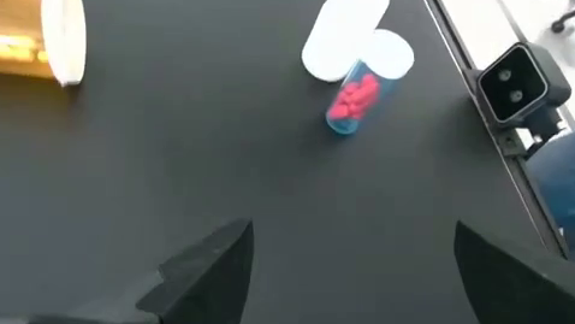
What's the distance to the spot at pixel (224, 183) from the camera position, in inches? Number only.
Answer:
7.8
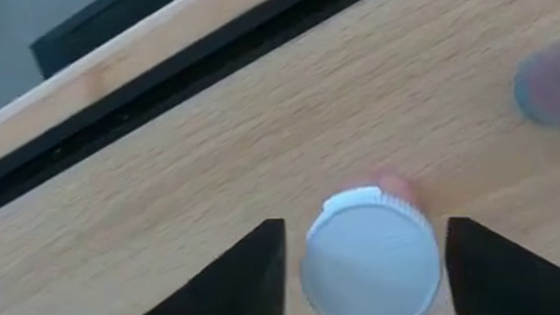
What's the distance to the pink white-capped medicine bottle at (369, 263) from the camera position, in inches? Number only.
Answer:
3.9
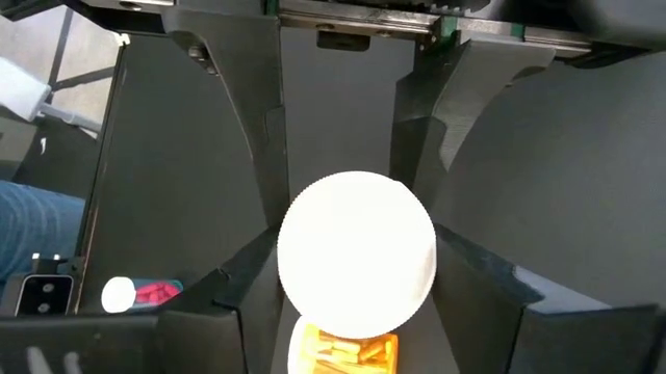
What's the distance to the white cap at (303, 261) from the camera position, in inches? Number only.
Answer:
3.6
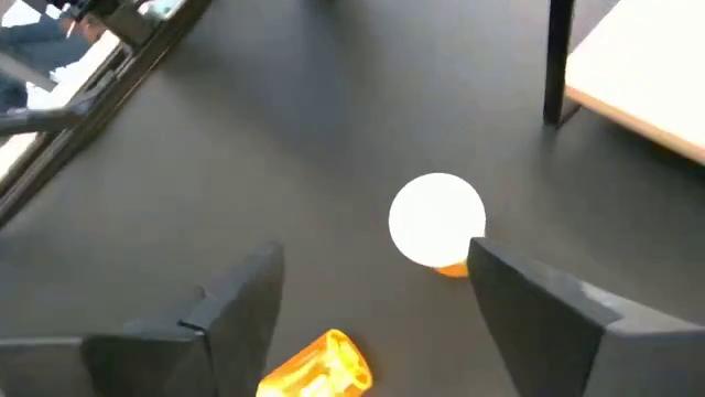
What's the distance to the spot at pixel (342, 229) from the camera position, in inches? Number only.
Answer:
10.6
